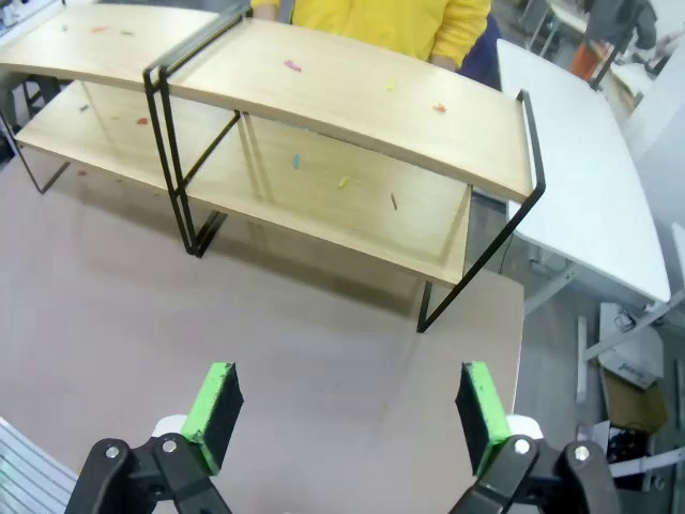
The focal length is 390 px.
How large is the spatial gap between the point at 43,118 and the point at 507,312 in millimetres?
964

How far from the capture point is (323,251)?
2.230 ft

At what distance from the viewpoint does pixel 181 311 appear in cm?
57.7

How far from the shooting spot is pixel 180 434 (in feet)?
0.303

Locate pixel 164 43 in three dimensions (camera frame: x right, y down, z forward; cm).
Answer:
(-22.3, -27.6, 38.9)

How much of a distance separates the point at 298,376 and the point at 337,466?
0.147 metres

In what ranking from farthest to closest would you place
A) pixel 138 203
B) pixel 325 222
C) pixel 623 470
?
pixel 623 470 > pixel 138 203 > pixel 325 222

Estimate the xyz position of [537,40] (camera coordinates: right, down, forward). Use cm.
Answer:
(199.7, -230.2, 311.8)

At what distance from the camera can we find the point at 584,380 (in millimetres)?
1529

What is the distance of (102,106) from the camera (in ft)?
1.857

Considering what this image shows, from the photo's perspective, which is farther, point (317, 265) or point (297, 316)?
point (317, 265)

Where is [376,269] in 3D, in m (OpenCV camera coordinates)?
(0.059, 0.007, 0.679)

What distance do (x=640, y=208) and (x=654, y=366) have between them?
3.897ft

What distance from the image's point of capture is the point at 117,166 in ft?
1.651

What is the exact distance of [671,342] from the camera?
175.7cm

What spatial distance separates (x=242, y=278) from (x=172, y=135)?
285 mm

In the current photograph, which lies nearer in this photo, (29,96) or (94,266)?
(94,266)

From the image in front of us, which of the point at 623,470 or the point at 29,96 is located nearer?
the point at 623,470

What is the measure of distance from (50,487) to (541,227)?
1089 millimetres

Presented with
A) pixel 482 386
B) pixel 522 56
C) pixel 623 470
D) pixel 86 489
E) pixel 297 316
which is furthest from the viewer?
pixel 522 56

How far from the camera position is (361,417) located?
21.35 inches

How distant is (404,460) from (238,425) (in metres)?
0.248

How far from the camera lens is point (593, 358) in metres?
1.648
